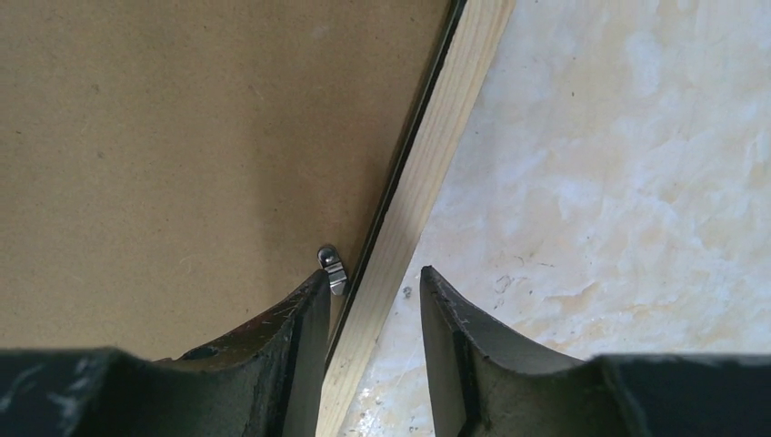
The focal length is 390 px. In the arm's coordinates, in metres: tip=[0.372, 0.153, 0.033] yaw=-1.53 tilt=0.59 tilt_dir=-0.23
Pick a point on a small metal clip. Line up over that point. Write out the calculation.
Small metal clip: at (330, 261)
Spot straight below the gripper: (375, 275)
Offset right in the picture: about -0.016 m
Offset up in the picture: about 0.004 m
Picture right, in the arm's axes = (cos(yaw), sin(yaw)) = (cos(-1.53), sin(-1.53)) = (0.041, -0.999)
Picture up, in the arm's axes = (-sin(yaw), cos(yaw)) = (0.999, 0.041)
Move = offset right * picture right + offset up * picture up = -0.016 * (0.041, -0.999) + 0.004 * (0.999, 0.041) = (0.003, 0.016) m
Target = tip + move = (0.372, 0.153) + (0.003, 0.016) = (0.375, 0.169) m
Length of the move = sqrt(0.003^2 + 0.016^2) = 0.016 m
Lined up to begin with (within 0.02 m)? 0.016 < 0.02, so yes
